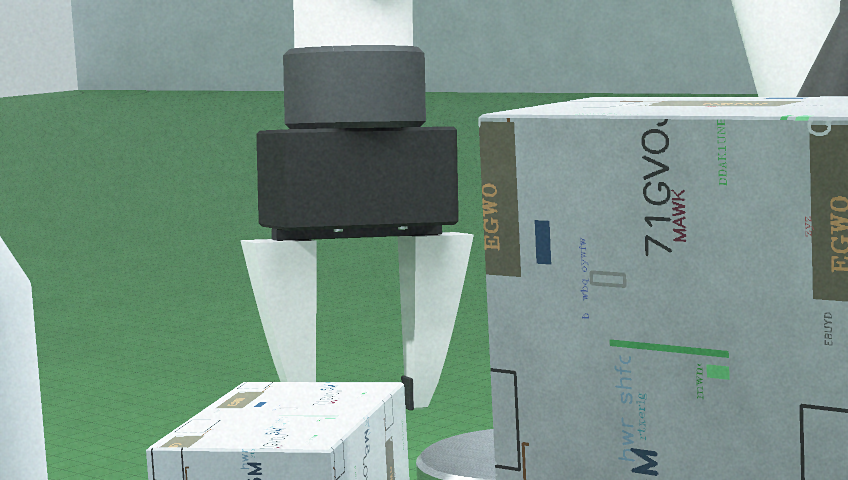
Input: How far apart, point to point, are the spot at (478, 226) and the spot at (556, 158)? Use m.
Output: Looks like 1.72 m.
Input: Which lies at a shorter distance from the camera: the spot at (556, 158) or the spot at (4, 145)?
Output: I'd say the spot at (556, 158).
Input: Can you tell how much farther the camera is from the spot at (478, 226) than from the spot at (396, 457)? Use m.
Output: The gap is 1.57 m.
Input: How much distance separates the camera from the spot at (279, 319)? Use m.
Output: The spot at (279, 319) sits about 0.89 m away.
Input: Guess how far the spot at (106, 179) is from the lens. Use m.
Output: 2.97 m or so.
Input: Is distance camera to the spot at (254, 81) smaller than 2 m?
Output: No
